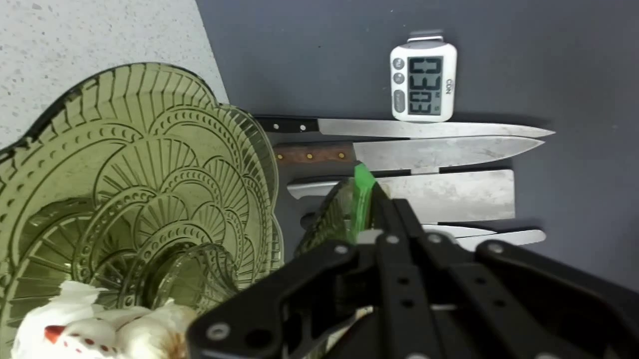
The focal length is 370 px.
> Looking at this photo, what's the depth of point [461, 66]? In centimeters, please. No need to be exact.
Maybe 36 centimeters.
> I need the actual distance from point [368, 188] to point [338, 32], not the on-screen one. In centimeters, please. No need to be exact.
Looks like 26 centimeters.
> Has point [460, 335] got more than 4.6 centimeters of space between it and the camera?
Yes
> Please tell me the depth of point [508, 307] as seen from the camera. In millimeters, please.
Depth: 86 millimeters.
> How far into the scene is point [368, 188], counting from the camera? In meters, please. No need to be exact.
0.18 meters or so.
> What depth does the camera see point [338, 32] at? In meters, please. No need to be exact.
Around 0.39 meters.
